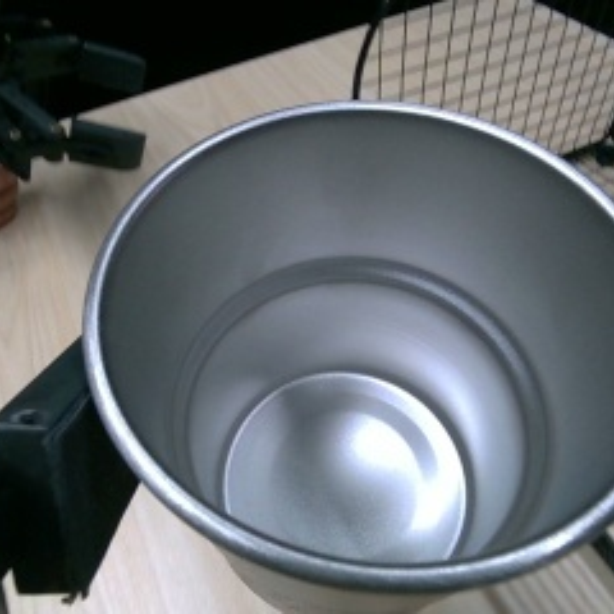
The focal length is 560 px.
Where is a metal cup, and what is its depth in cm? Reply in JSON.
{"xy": [377, 385], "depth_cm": 12.5}
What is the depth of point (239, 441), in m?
0.121
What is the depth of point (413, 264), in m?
0.105
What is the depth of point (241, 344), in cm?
11.1
